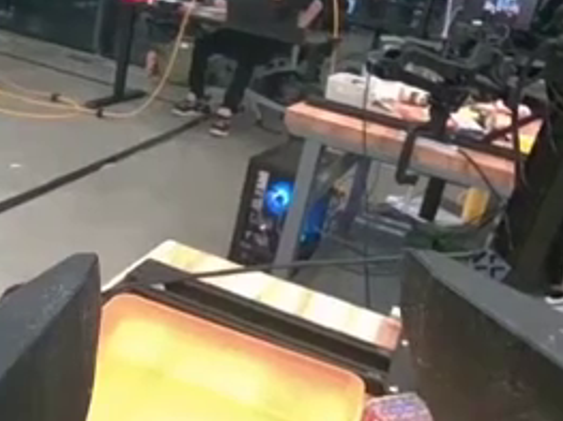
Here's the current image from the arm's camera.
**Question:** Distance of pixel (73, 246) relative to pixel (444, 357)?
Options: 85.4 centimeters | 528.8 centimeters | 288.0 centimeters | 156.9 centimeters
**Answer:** 288.0 centimeters

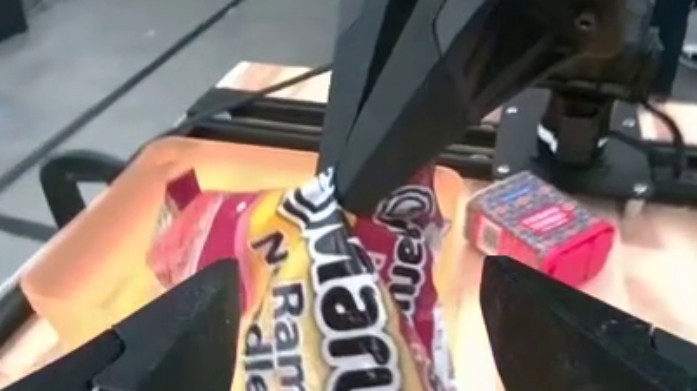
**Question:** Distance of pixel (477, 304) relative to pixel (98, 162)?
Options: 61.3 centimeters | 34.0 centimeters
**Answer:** 34.0 centimeters

